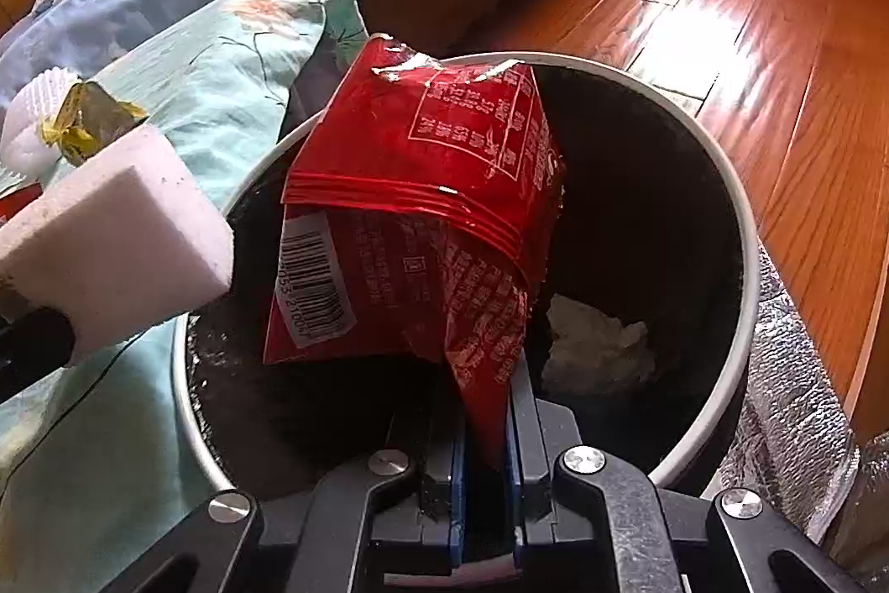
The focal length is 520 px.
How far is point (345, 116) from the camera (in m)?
0.10
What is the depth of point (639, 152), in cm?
19.6
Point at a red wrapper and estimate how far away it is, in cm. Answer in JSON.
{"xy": [425, 186], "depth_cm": 8.8}
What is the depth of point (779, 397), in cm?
31.3
